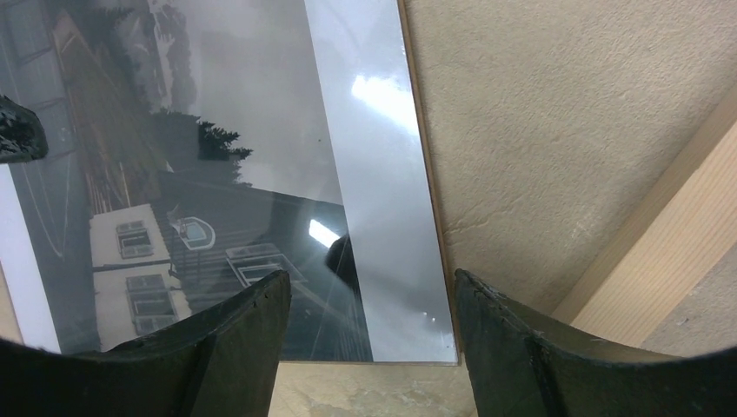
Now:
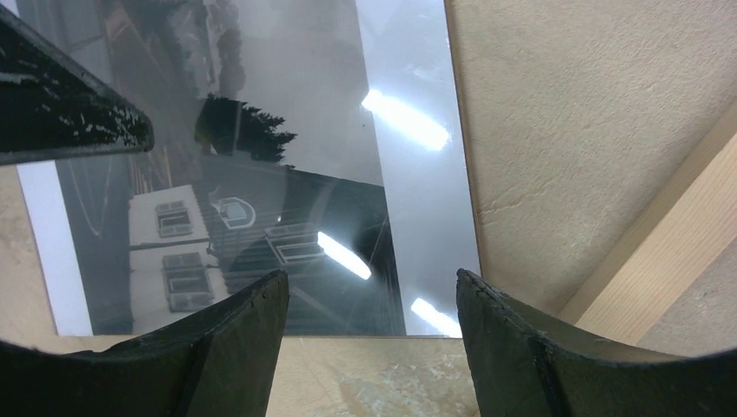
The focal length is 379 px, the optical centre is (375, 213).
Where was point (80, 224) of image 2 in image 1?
[42, 244]
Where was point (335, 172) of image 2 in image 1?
[293, 190]
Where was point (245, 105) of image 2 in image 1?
[198, 120]
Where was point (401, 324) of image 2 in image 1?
[367, 349]
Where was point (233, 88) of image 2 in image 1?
[185, 101]
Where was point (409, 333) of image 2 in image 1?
[376, 359]
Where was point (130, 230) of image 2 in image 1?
[92, 251]
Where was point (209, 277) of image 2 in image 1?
[172, 299]
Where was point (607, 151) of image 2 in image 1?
[579, 165]
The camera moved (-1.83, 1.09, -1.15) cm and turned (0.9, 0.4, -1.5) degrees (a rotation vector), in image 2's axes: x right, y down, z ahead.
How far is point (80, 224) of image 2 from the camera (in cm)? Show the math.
Match in image 1: (42, 244)
Lens distortion: small
Corrected for the turn = (42, 244) rotated by (-0.9, -0.4, 1.5) degrees = (36, 241)
Parallax in x = 36 − 80 = -44 px
Pixels from centre = 36 − 375 = -339 px
Depth = (focal length × move right − pixels from centre × move ahead) ÷ parallax = (379 × (-1.83) − (-339) × (-1.15)) ÷ (-44) = (-693.57 − 389.85) ÷ (-44) = -1083.42 ÷ (-44) = 24.6 cm
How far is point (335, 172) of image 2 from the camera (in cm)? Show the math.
Match in image 1: (293, 190)
Lens distortion: small
Corrected for the turn = (293, 190) rotated by (-0.9, -0.4, 1.5) degrees = (291, 194)
Parallax in x = 291 − 335 = -44 px
Pixels from centre = 291 − 375 = -84 px
Depth = (focal length × move right − pixels from centre × move ahead) ÷ parallax = (379 × (-1.83) − (-84) × (-1.15)) ÷ (-44) = (-693.57 − 96.6) ÷ (-44) = -790.17 ÷ (-44) = 18.0 cm
